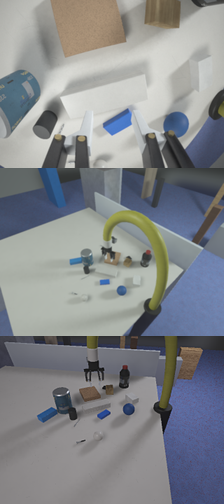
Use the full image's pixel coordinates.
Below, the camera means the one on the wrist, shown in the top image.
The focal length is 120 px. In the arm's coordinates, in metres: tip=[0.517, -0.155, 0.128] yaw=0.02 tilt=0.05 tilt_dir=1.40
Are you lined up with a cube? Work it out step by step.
Cube: at (162, 12)
Going straight down, the gripper lands at: (106, 76)
Offset right in the image ≈ 0.072 m
Offset up in the image ≈ 0.106 m
Image right, in the arm's axes = (cos(yaw), sin(yaw)) = (cos(0.02), sin(0.02)) = (1.000, 0.020)
Image up, in the arm's axes = (-sin(yaw), cos(yaw)) = (-0.020, 1.000)
Move = offset right × image right + offset up × image up = 0.072 × (1.000, 0.020) + 0.106 × (-0.020, 1.000) = (0.070, 0.107) m
New position = tip + move = (0.517, -0.155) + (0.070, 0.107) = (0.587, -0.048) m
Distance to move = √(0.070² + 0.107²) = 0.128 m
Lined up (within 0.02 m)? 0.128 ≥ 0.02, so no
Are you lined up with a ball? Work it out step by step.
Ball: at (176, 123)
Going straight down, the gripper lands at: (106, 76)
Offset right in the image ≈ 0.131 m
Offset up in the image ≈ -0.078 m
Image right, in the arm's axes = (cos(yaw), sin(yaw)) = (cos(0.02), sin(0.02)) = (1.000, 0.020)
Image up, in the arm's axes = (-sin(yaw), cos(yaw)) = (-0.020, 1.000)
Move = offset right × image right + offset up × image up = 0.131 × (1.000, 0.020) + (-0.078) × (-0.020, 1.000) = (0.133, -0.075) m
New position = tip + move = (0.517, -0.155) + (0.133, -0.075) = (0.650, -0.230) m
Distance to move = √(0.133² + (-0.075)²) = 0.153 m
Lined up (within 0.02 m)? 0.153 ≥ 0.02, so no
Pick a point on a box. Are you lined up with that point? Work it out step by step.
Box: at (86, 17)
Going straight down, the gripper lands at: (106, 76)
Offset right in the image ≈ -0.030 m
Offset up in the image ≈ 0.094 m
Image right, in the arm's axes = (cos(yaw), sin(yaw)) = (cos(0.02), sin(0.02)) = (1.000, 0.020)
Image up, in the arm's axes = (-sin(yaw), cos(yaw)) = (-0.020, 1.000)
Move = offset right × image right + offset up × image up = -0.030 × (1.000, 0.020) + 0.094 × (-0.020, 1.000) = (-0.032, 0.093) m
New position = tip + move = (0.517, -0.155) + (-0.032, 0.093) = (0.485, -0.062) m
Distance to move = √((-0.032)² + 0.093²) = 0.098 m
Lined up (within 0.02 m)? 0.098 ≥ 0.02, so no
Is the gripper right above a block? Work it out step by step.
Block: at (118, 122)
Going straight down, the gripper lands at: (106, 76)
Offset right in the image ≈ 0.023 m
Offset up in the image ≈ -0.083 m
Image right, in the arm's axes = (cos(yaw), sin(yaw)) = (cos(0.02), sin(0.02)) = (1.000, 0.020)
Image up, in the arm's axes = (-sin(yaw), cos(yaw)) = (-0.020, 1.000)
Move = offset right × image right + offset up × image up = 0.023 × (1.000, 0.020) + (-0.083) × (-0.020, 1.000) = (0.025, -0.083) m
New position = tip + move = (0.517, -0.155) + (0.025, -0.083) = (0.542, -0.238) m
Distance to move = √(0.025² + (-0.083)²) = 0.087 m
Lined up (within 0.02 m)? 0.087 ≥ 0.02, so no
